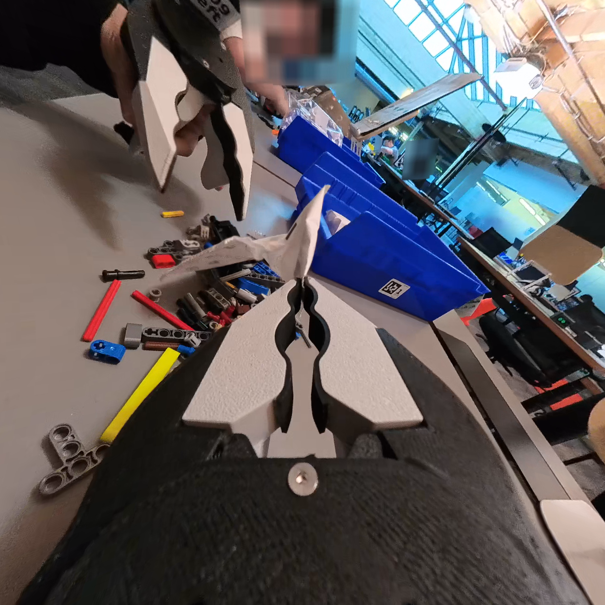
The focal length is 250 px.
From where the picture was taken, the bag near (294,242) is about 16 cm away.
From where the picture was taken, the surface at (199,216) is about 28 cm away.
From where the picture was taken, the surface at (568,485) is about 34 cm away.
From where the picture was taken, the surface at (538,60) is about 364 cm away.
From where the picture was taken, the surface at (275,147) is about 71 cm away.
